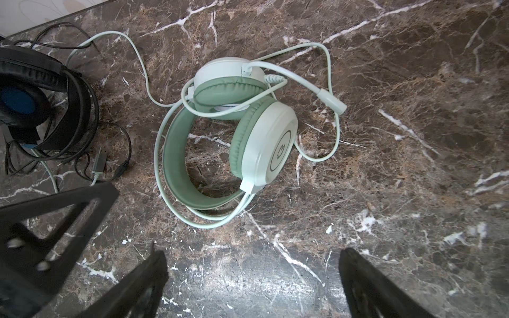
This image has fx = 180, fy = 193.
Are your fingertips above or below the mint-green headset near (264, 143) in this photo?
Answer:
below
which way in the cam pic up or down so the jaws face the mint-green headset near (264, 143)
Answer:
up
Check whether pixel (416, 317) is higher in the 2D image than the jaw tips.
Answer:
no
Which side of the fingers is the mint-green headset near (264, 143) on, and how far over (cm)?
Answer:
1.3 to the right
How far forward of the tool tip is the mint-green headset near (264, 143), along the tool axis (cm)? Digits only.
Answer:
10.6
